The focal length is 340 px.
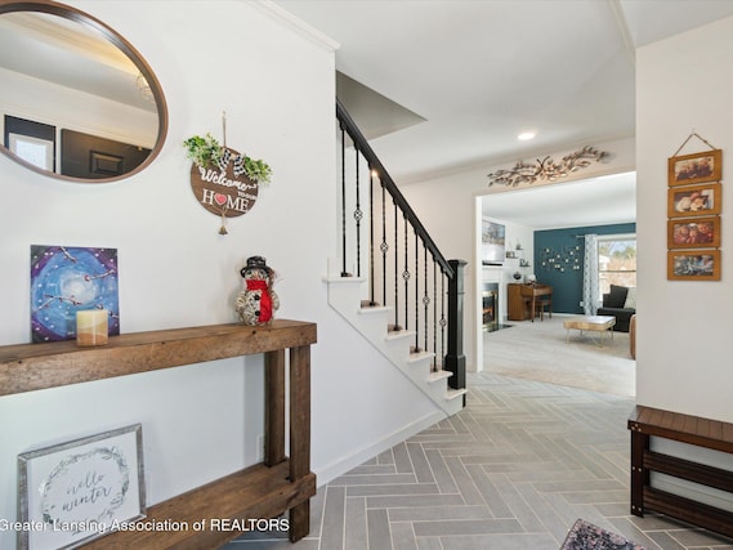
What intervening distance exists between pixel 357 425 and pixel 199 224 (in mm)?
1532

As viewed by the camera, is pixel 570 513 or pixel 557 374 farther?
pixel 557 374

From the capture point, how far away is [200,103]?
5.05 feet

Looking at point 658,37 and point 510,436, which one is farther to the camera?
point 510,436

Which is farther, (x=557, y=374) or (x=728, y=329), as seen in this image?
(x=557, y=374)

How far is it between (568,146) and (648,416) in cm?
305

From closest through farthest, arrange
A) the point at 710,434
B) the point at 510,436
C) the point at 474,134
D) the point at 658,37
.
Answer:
the point at 710,434 → the point at 658,37 → the point at 510,436 → the point at 474,134

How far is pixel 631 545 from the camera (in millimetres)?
1044

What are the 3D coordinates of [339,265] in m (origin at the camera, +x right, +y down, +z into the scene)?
(-0.17, -0.06, 2.11)

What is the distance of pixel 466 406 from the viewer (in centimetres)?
320

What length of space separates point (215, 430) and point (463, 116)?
120 inches

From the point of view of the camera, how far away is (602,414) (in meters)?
2.99

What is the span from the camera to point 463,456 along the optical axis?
2.31 meters

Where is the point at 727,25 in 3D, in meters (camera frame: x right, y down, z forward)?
(1.79, -1.24, 1.70)

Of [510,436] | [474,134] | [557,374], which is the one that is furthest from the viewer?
[557,374]

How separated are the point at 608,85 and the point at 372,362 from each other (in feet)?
8.85

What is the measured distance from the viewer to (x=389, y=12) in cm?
184

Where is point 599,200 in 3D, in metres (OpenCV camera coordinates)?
(4.18, -1.34, 6.15)

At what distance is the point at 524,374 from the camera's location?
4.19 metres

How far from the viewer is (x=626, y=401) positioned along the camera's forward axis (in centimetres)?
329

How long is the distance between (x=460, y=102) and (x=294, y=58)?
1508 mm

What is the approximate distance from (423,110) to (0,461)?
3227 mm

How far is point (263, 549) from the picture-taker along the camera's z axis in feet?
5.10
